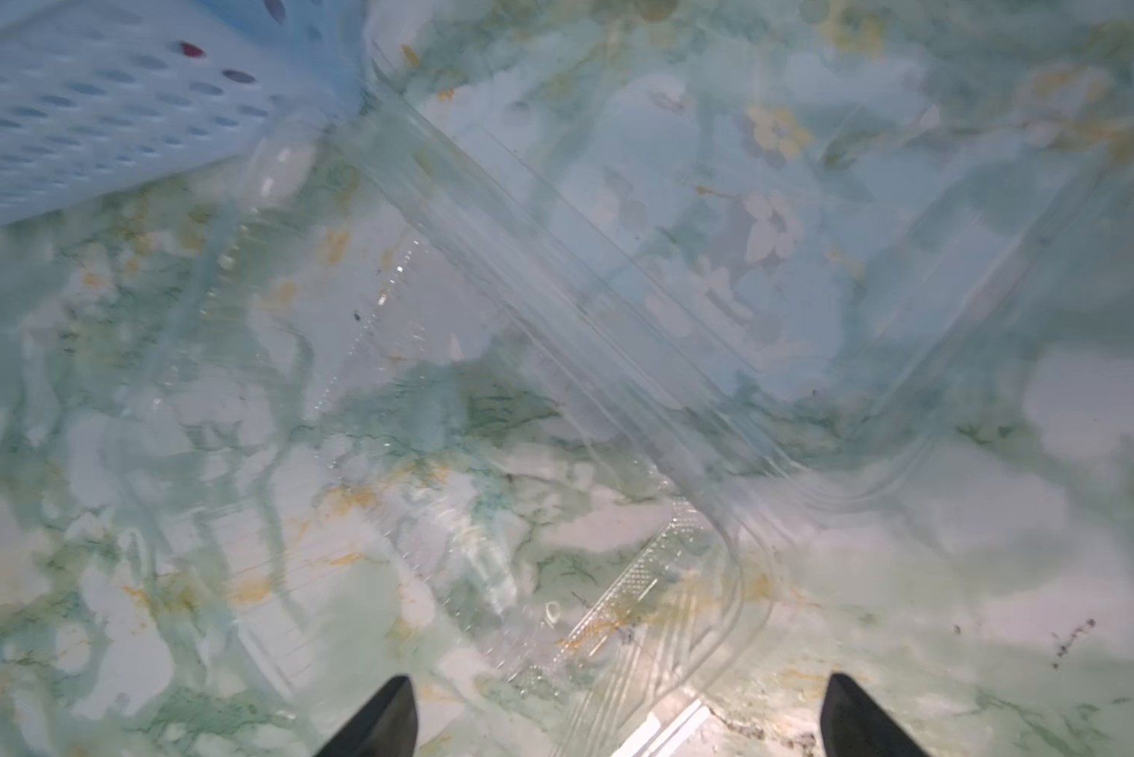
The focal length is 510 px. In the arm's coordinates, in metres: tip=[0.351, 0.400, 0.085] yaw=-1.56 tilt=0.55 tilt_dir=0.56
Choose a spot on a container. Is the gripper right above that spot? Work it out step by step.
Container: pixel (559, 411)
Spot straight below the gripper: (675, 584)
Gap right in the picture ~ -0.039 m
Gap up in the picture ~ 0.051 m
Picture right, in the arm's axes = (cos(yaw), sin(yaw)) = (cos(-1.56), sin(-1.56)) = (0.011, -1.000)
Picture up, in the arm's axes = (-sin(yaw), cos(yaw)) = (1.000, 0.011)
Move = gap right * picture right + gap up * picture up = -0.039 * (0.011, -1.000) + 0.051 * (1.000, 0.011) = (0.051, 0.040) m
Goal = tip + move = (0.351, 0.400) + (0.051, 0.040) = (0.402, 0.440) m
Length of the move = sqrt(0.051**2 + 0.040**2) = 0.065 m
Lined up (within 0.02 m)? 0.065 >= 0.02, so no
